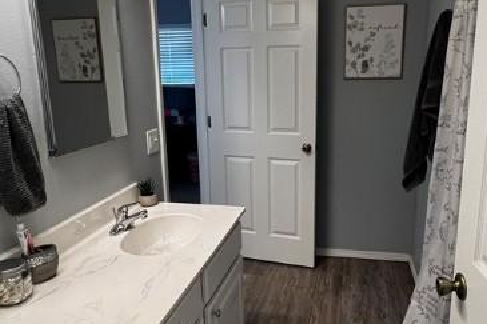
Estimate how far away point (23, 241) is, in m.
1.240
